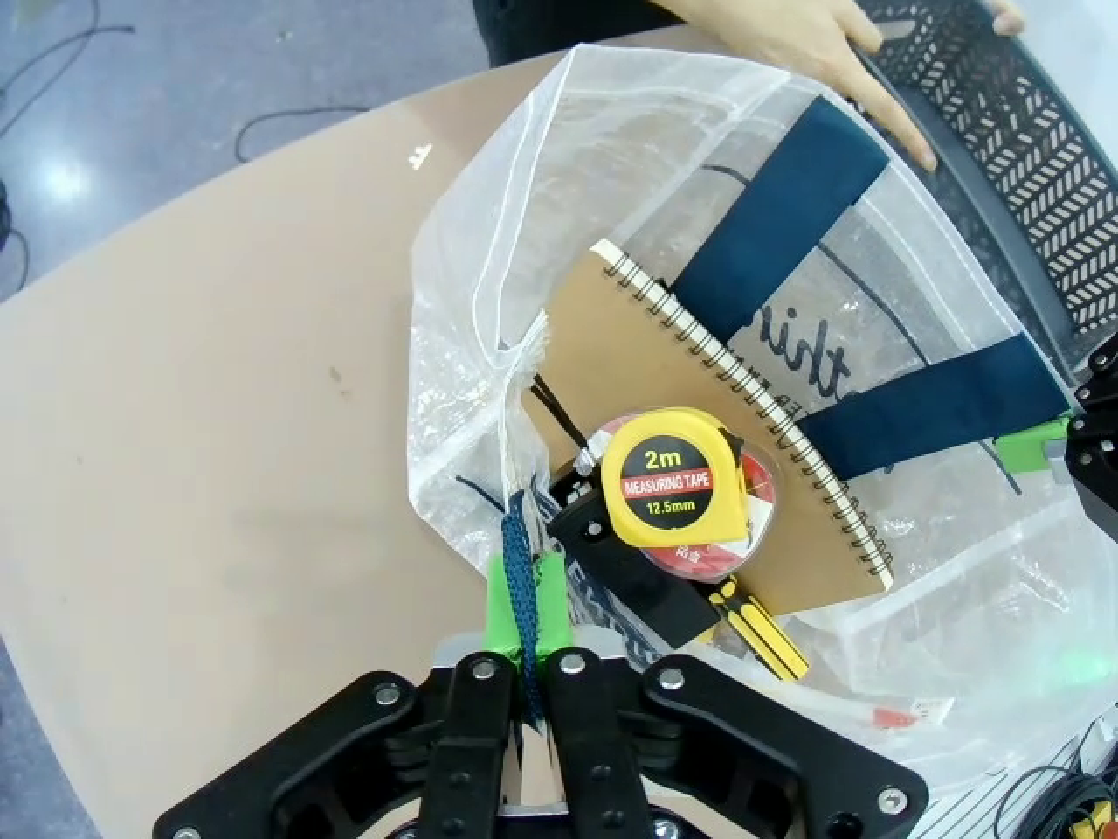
Suppose the frame were flipped horizontally; would the brown spiral notebook at (626,348) then be leftward of the navy strip at (825,161)?
no

Would cropping away the right half of the photo leave the navy strip at (825,161) in it?
no

